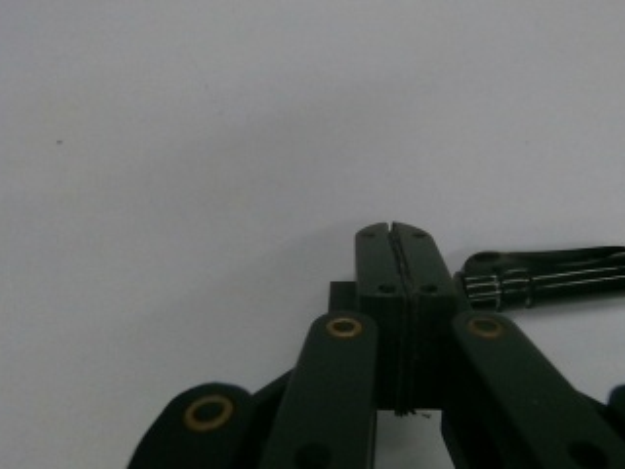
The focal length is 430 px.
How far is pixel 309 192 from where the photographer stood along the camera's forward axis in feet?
0.42

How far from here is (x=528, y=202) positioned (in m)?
0.12

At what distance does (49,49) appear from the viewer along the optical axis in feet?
0.53

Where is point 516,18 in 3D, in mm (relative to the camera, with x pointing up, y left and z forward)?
(83, -78, 155)

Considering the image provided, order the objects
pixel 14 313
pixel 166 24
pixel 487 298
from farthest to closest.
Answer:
1. pixel 166 24
2. pixel 14 313
3. pixel 487 298

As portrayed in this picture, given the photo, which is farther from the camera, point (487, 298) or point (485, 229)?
point (485, 229)

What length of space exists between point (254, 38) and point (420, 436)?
0.14 meters

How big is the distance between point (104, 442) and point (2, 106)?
11.8 centimetres

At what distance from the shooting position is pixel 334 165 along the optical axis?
13.3 centimetres

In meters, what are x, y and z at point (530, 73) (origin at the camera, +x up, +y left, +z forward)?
(0.057, -0.077, 0.144)

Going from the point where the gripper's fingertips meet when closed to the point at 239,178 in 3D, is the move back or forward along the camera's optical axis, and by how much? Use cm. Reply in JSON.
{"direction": "forward", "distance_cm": 2.1}

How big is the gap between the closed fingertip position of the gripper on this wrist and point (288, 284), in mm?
26

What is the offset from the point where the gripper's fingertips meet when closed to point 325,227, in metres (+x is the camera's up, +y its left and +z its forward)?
(0.010, 0.015, 0.012)

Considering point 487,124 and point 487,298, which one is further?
point 487,124

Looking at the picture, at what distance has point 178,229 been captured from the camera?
12.7 centimetres

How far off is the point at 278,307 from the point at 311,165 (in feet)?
0.15

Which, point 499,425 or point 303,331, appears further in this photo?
point 303,331

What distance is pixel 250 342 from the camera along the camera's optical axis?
11.2cm

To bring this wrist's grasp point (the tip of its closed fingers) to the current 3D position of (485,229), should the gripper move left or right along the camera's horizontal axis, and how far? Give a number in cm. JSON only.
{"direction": "right", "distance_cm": 3.2}

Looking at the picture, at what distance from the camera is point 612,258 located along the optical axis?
103 millimetres

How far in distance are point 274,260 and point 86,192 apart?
62mm

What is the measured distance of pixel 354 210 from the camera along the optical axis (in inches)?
4.95

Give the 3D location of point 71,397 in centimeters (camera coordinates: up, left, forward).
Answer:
(-4.0, 5.9, 10.9)

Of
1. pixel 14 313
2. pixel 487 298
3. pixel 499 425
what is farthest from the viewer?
pixel 14 313

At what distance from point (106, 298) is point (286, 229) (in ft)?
0.17

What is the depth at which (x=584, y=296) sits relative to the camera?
0.339 feet
